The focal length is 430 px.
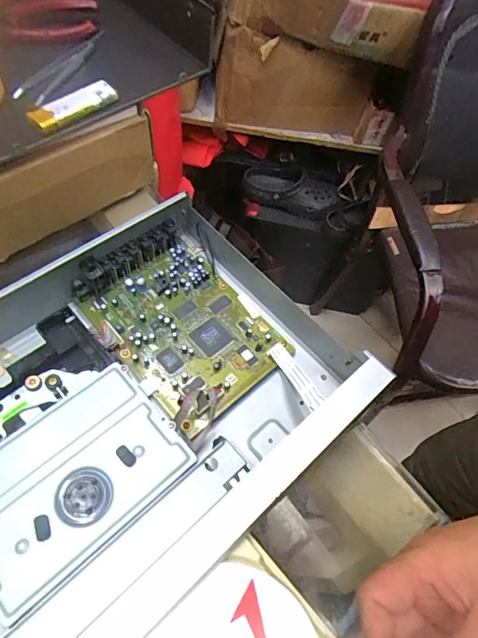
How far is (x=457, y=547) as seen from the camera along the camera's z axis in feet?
0.796

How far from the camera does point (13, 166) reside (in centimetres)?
35.5

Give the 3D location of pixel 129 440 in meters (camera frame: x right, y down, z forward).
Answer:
(-0.071, 0.079, 0.278)

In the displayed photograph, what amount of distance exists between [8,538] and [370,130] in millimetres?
1134

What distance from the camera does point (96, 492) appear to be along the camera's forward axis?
0.856ft

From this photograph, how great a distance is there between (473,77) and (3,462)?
1018 mm

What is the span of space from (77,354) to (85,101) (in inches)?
9.10

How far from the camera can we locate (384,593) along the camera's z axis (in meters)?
0.251

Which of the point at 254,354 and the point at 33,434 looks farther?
the point at 254,354

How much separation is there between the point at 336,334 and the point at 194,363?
4.287ft

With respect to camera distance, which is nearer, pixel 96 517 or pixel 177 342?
pixel 96 517

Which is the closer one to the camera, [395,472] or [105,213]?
[395,472]

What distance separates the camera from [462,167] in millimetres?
1093

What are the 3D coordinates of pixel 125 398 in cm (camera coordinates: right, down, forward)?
(-7.8, 5.4, 29.3)

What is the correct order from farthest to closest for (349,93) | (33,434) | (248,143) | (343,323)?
(343,323)
(248,143)
(349,93)
(33,434)

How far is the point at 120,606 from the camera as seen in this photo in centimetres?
23.3

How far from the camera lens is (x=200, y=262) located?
1.339 ft

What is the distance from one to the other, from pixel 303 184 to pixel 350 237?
0.205 metres

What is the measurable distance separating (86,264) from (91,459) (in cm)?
16.8

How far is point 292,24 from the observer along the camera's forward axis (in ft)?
2.840

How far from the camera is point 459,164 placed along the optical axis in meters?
1.077

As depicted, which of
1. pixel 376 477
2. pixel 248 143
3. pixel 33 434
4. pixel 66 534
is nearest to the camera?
pixel 66 534

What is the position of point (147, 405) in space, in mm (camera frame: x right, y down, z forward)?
(-62, 59, 292)
